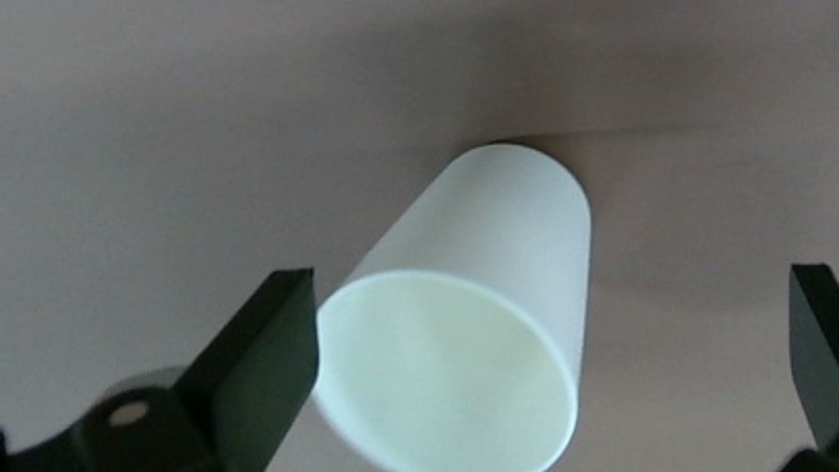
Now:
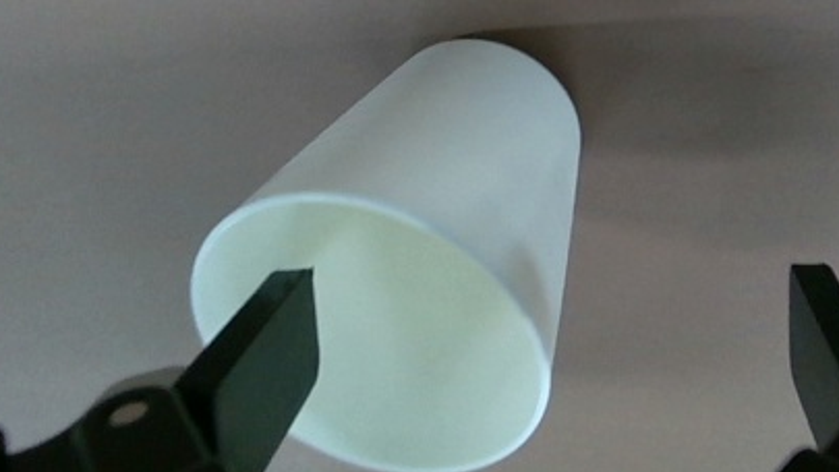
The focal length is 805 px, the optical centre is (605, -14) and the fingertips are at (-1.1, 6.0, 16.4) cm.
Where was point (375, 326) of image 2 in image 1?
[431, 372]
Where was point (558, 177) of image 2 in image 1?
[578, 253]
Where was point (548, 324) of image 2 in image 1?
[577, 363]
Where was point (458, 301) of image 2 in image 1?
[499, 352]
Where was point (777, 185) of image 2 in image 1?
[750, 256]
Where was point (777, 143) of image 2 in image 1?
[747, 223]
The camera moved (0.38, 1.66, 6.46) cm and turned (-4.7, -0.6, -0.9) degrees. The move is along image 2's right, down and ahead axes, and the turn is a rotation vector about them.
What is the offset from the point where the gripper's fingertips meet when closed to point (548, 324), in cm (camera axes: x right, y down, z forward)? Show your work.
Same point in image 1: (577, 363)
Lens distortion: small
With the camera's turn undone = (577, 363) rotated by (4.7, 0.6, 0.9) degrees = (581, 285)
Disparity in y = 285 - 324 = -39 px
Pixels from centre = 285 - (-14) = 299 px
Depth = (focal length × move down - pixels from centre × move ahead) / disparity = (805 × 1.66 - 299 × 6.46) / (-39) = (1336.3 - 1931.54) / (-39) = -595.24 / (-39) = 15.3 cm
Right of the camera = (x - centre x) × depth / focal length = (548 - 605) × 15.3 / 805 = -1.1 cm
Down from the camera = (y - centre y) × depth / focal length = (324 - (-14)) × 15.3 / 805 = 6.4 cm
From the fingertips = (right, down, depth) - fingertips = (-1.1, 6.4, 15.3) - (-1.1, 6.0, 16.4) = (0.0, 0.4, -1.1) cm
Would the fingertips close on that exact spot? yes
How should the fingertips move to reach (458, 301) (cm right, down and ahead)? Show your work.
Same point in image 1: (499, 352)
Lens distortion: small
With the camera's turn undone = (499, 352) rotated by (4.7, 0.6, 0.9) degrees = (506, 273)
Disparity in x = 506 - 458 = 48 px
Pixels from centre = 506 - 605 = -99 px
Depth = (focal length × move right - pixels from centre × move ahead) / disparity = (805 × 0.38 - (-99) × 6.46) / 48 = (305.9 - (-639.54)) / 48 = 945.44 / 48 = 19.7 cm
Right of the camera = (x - centre x) × depth / focal length = (458 - 605) × 19.7 / 805 = -3.6 cm
Down from the camera = (y - centre y) × depth / focal length = (301 - (-14)) × 19.7 / 805 = 7.7 cm
From the fingertips = (right, down, depth) - fingertips = (-3.6, 7.7, 19.7) - (-1.1, 6.0, 16.4) = (-2.5, 1.7, 3.3) cm
Would the fingertips close on that exact spot? no
